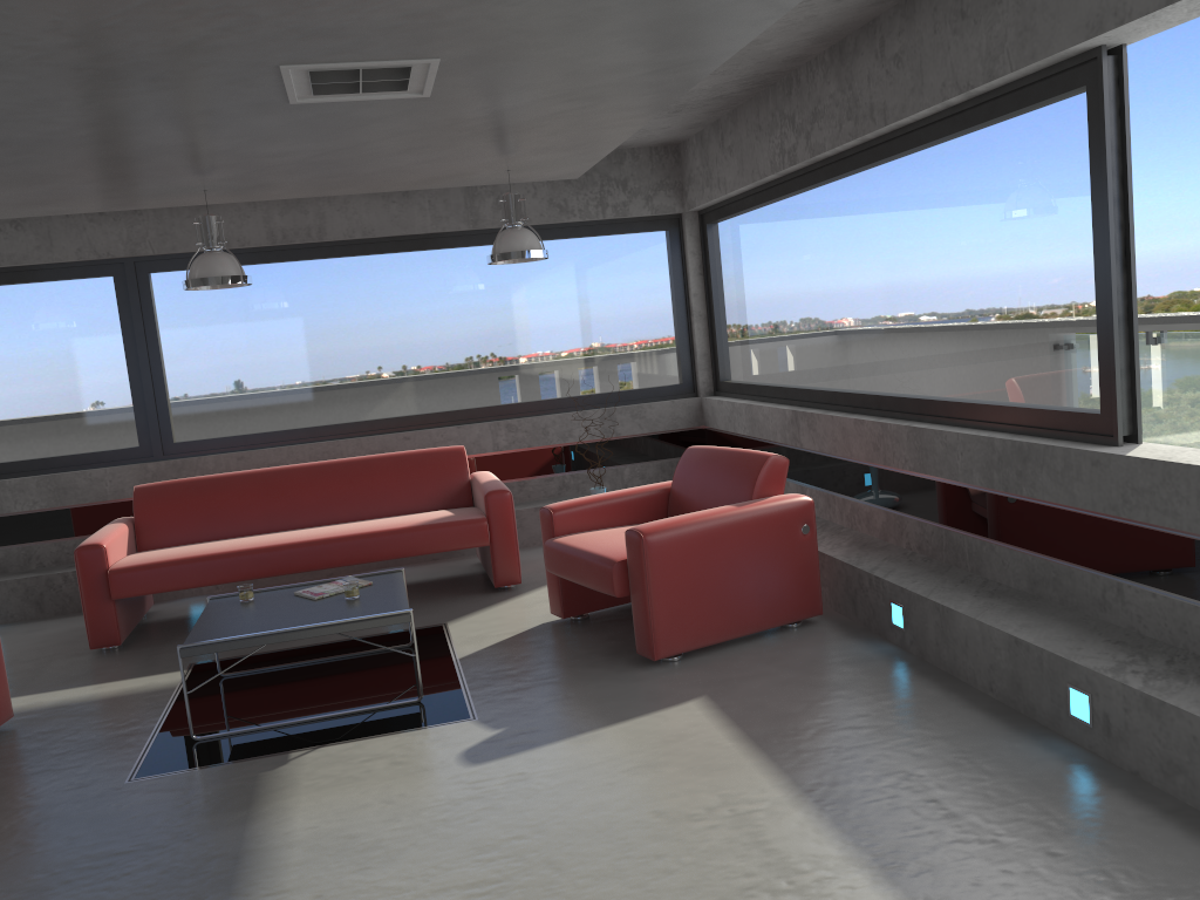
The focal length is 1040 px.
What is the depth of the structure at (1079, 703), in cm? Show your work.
Edges: (1069, 687), (1089, 725)
Real size ≈ 15.0 cm
Apparent size = √((1089 − 1069)² + (725 − 687)²) = 43 px
Distance = focal length × real size ÷ apparent size = 1040 × 15.0 ÷ 43 = 362.8 cm
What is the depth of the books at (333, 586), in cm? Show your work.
Edges: (297, 596), (368, 579)
Real size ≈ 37.3 cm
Apparent size = √((368 − 297)² + (596 − 579)²) = 73 px
Distance = focal length × real size ÷ apparent size = 1040 × 37.3 ÷ 73 = 531.4 cm
